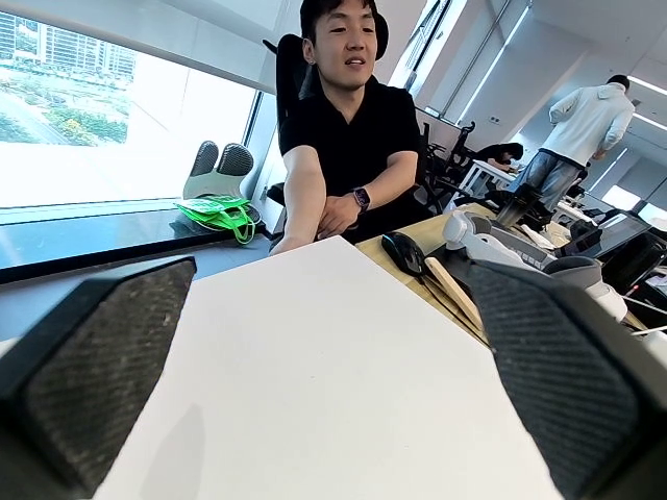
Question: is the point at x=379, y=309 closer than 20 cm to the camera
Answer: No

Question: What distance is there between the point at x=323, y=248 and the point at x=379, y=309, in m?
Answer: Approximately 0.136 m

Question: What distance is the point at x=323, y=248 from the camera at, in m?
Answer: Approximately 0.486 m

